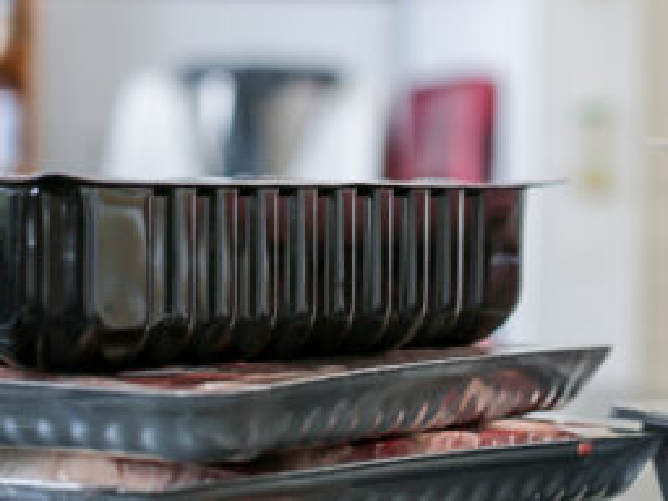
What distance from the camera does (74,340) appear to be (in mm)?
462

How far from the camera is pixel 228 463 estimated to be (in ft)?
1.53

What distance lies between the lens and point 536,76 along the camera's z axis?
8.13ft

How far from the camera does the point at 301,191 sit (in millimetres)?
503

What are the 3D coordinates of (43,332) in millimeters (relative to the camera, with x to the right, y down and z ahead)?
(-70, 20, 462)

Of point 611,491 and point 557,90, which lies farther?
point 557,90

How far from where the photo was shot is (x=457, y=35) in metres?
2.78

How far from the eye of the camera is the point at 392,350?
541 mm

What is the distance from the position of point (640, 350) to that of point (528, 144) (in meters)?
0.39

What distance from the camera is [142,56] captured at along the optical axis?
3049 mm

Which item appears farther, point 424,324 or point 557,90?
point 557,90

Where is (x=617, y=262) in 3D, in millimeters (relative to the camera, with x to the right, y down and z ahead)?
(388, 17, 2543)

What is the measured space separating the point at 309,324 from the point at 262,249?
3 cm

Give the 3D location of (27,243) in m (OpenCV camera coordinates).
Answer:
(-0.07, 0.00, 0.46)

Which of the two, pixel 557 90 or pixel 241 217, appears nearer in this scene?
pixel 241 217

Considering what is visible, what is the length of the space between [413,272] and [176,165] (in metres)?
2.16

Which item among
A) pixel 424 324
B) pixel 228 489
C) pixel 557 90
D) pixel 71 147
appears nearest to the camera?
pixel 228 489

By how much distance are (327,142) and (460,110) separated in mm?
208

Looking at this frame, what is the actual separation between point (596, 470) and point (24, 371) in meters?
0.18

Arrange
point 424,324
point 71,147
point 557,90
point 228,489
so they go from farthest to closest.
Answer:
point 71,147
point 557,90
point 424,324
point 228,489

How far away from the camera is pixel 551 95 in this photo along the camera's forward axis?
8.14ft

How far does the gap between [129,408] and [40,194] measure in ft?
0.19

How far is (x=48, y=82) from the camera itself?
9.92ft
